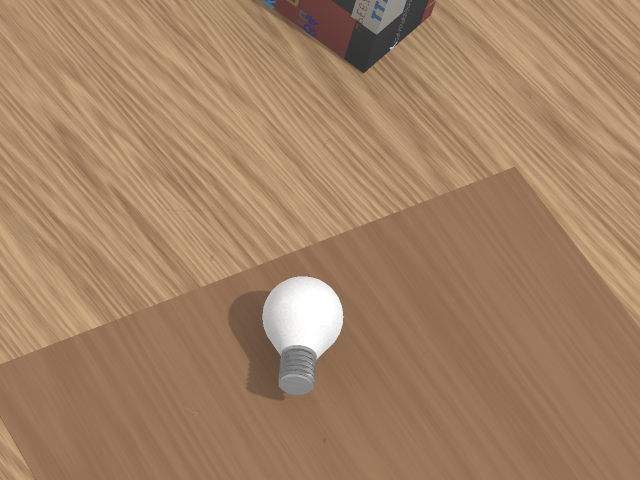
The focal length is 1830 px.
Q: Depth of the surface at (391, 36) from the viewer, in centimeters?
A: 82.2 cm
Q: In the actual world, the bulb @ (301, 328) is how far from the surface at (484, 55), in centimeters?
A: 20.5 cm
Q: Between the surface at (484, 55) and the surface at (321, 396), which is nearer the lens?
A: The surface at (321, 396)
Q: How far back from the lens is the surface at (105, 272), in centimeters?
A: 73.0 cm
